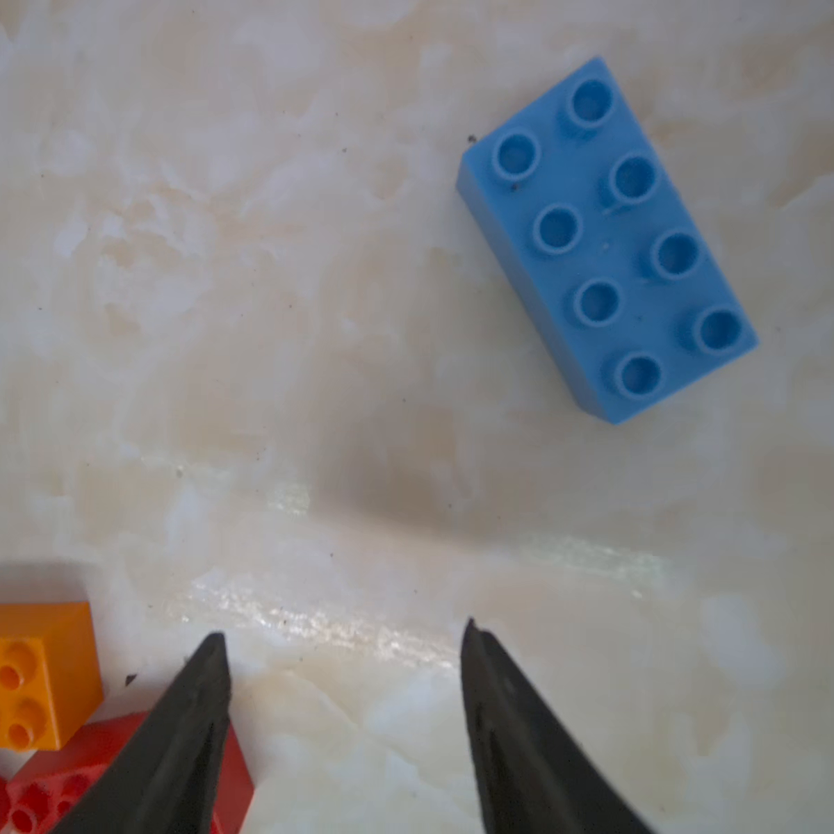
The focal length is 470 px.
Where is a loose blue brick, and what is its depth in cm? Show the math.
Position in the image: (609, 238)
Edges: (522, 110), (679, 390)
Apparent span = sqrt((679 - 522)**2 + (390 - 110)**2) = 321 px
Real span ~ 6.4 cm
Depth = focal length * real span / apparent span = 470 * 6.4 / 321 = 9.4 cm
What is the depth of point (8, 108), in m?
0.137
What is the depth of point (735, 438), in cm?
11.6
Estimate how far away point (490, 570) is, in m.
0.128
